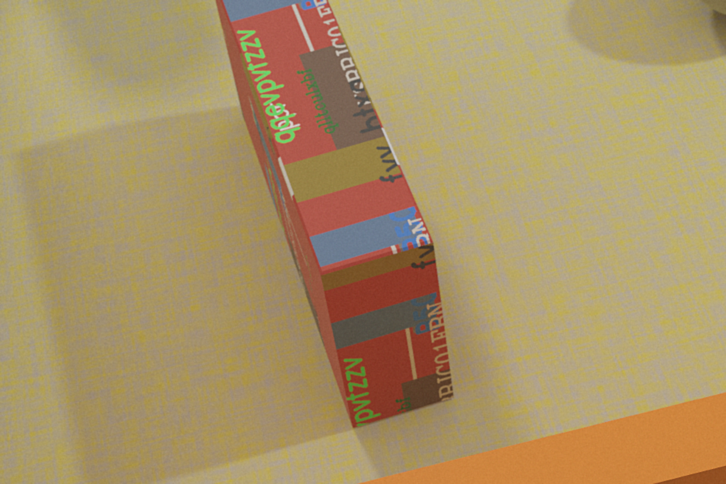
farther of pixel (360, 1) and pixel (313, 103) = Pixel (360, 1)
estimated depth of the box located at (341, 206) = 54.9cm
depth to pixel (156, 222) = 67.1cm
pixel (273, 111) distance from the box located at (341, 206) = 5.3cm
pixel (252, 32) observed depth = 61.3cm
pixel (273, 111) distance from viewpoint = 58.3cm
